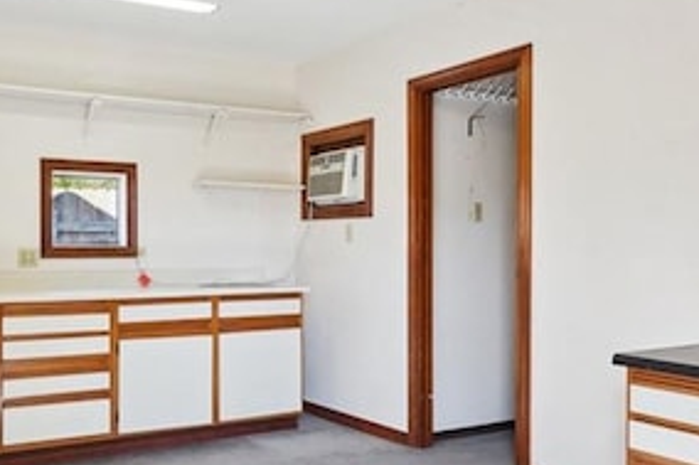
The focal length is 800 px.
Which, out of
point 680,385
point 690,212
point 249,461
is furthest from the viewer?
point 249,461

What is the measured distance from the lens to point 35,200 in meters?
4.74

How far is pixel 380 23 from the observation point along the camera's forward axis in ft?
16.0

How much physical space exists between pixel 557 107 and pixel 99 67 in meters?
2.83

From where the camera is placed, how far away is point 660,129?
3.40 m

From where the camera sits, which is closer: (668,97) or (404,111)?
(668,97)

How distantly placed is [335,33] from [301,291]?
1.63 metres

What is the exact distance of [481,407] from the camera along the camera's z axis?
5075mm

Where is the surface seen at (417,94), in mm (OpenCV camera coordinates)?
(376, -799, 4731)

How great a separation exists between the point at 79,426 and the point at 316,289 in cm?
194

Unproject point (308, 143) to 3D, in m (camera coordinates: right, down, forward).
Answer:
(-0.31, -0.63, 5.72)

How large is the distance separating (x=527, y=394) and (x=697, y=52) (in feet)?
5.62

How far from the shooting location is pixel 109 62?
16.5 ft

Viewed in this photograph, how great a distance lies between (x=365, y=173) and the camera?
16.8ft

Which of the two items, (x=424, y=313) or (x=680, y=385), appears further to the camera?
(x=424, y=313)

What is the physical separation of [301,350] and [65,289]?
5.15 feet

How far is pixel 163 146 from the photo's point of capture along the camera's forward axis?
5255mm

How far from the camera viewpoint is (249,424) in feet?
16.0

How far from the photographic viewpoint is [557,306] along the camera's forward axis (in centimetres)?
384

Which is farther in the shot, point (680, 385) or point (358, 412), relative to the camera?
point (358, 412)

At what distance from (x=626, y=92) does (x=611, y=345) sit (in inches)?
42.8

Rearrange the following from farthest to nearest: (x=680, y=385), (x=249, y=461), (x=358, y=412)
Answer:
(x=358, y=412) > (x=249, y=461) > (x=680, y=385)

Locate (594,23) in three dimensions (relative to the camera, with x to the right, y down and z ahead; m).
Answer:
(1.07, -0.92, 3.69)
